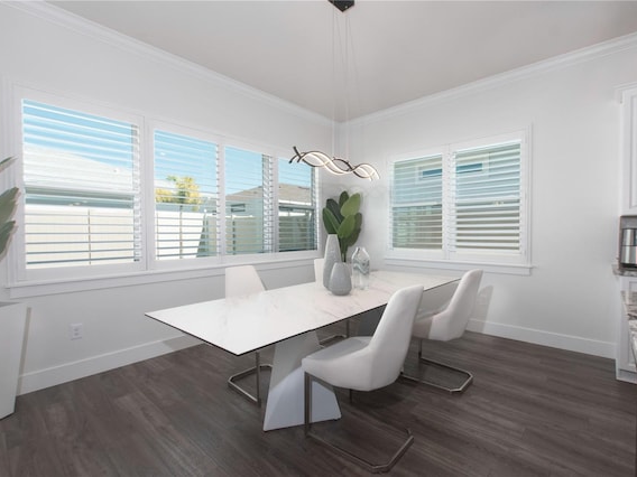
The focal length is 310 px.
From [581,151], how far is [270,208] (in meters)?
3.60

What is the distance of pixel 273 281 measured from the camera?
4300 millimetres

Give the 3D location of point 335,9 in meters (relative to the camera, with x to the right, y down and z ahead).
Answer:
(0.14, -1.85, 2.51)

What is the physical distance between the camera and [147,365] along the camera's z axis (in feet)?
9.80

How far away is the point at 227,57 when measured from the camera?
129 inches

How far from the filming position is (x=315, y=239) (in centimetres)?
499

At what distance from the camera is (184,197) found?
3447 millimetres

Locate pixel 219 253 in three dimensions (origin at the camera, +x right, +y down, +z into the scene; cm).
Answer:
(-117, 18, 376)

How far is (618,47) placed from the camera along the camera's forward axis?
9.22ft

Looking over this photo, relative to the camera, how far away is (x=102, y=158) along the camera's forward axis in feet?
9.56

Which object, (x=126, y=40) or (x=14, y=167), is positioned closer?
(x=14, y=167)

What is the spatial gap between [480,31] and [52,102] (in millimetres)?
3708

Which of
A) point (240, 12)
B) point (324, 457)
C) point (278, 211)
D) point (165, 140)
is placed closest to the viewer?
point (324, 457)

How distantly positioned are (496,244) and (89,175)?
13.9ft

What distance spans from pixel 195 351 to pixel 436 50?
3.94 meters

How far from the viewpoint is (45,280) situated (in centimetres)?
261

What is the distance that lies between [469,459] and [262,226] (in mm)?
3339

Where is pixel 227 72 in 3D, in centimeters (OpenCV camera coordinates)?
(-103, -189, 359)

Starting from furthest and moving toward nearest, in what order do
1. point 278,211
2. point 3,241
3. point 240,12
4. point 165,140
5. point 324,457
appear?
point 278,211 → point 165,140 → point 240,12 → point 3,241 → point 324,457

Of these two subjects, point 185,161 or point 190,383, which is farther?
point 185,161

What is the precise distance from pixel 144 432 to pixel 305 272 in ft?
9.75

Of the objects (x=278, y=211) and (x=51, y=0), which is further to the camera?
(x=278, y=211)

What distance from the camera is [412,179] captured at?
14.4 feet
